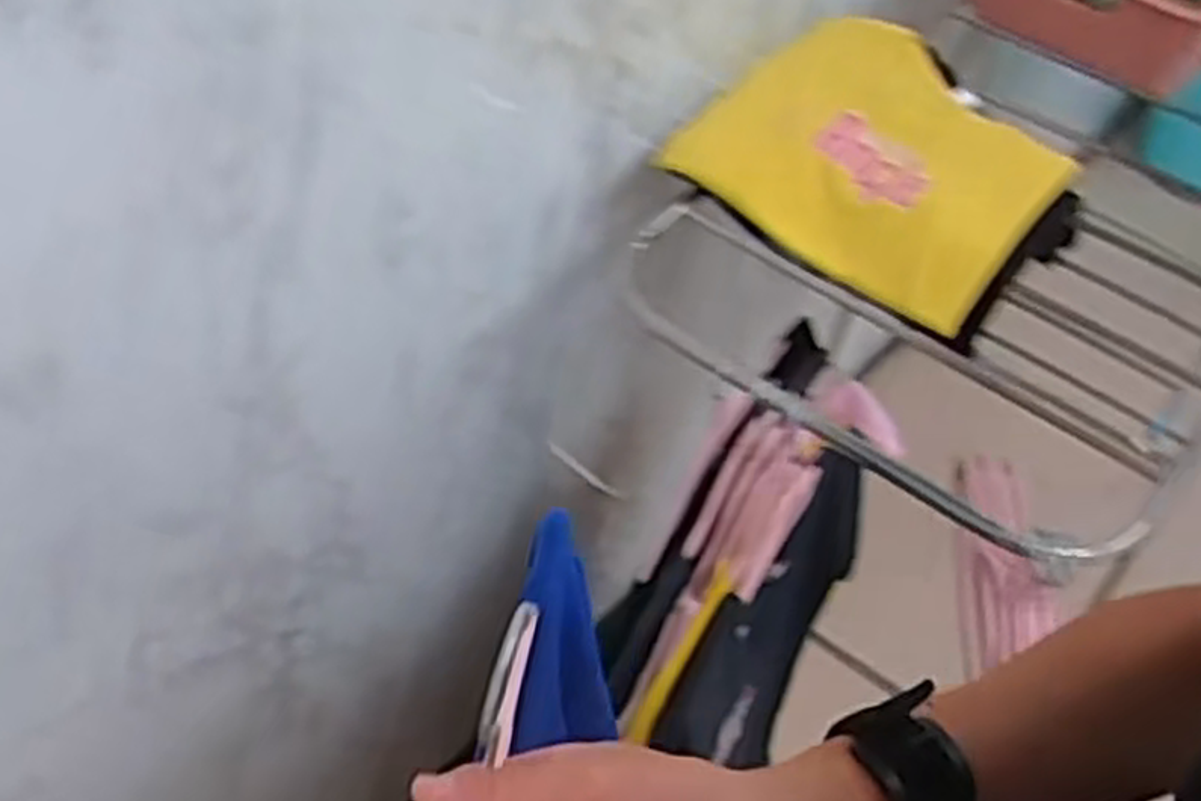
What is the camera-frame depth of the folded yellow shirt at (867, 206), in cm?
106.1
